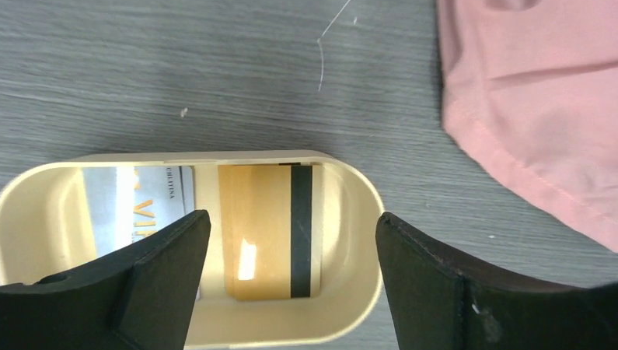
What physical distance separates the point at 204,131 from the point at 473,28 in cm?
16.2

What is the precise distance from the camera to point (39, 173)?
0.151 metres

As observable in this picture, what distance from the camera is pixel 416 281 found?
102mm

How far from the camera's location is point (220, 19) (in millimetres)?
186

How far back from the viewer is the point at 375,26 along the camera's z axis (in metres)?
0.197

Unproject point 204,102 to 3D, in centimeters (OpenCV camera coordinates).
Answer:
(-6.1, -4.2, 19.2)

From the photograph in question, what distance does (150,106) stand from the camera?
0.619 ft

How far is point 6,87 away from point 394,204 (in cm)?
23.5

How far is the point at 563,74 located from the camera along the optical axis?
200mm

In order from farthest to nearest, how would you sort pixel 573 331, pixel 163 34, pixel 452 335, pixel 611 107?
pixel 611 107 > pixel 163 34 > pixel 452 335 > pixel 573 331

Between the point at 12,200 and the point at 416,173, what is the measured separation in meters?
0.219

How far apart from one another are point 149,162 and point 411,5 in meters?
0.169

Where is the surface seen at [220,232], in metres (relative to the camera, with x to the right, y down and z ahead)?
(-0.054, 0.035, 0.202)

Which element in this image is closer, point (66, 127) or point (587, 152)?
point (66, 127)

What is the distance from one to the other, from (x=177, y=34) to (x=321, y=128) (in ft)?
0.317

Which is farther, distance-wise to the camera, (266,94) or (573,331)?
(266,94)

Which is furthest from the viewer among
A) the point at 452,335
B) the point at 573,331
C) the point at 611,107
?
the point at 611,107

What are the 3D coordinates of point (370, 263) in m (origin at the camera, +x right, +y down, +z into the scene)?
(0.034, 0.050, 0.190)

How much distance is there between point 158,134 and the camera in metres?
0.192

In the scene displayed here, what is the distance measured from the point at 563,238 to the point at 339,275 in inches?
6.42

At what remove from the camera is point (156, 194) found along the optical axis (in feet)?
0.626

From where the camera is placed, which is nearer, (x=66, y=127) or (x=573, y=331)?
(x=573, y=331)

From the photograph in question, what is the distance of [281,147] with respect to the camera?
0.203 meters
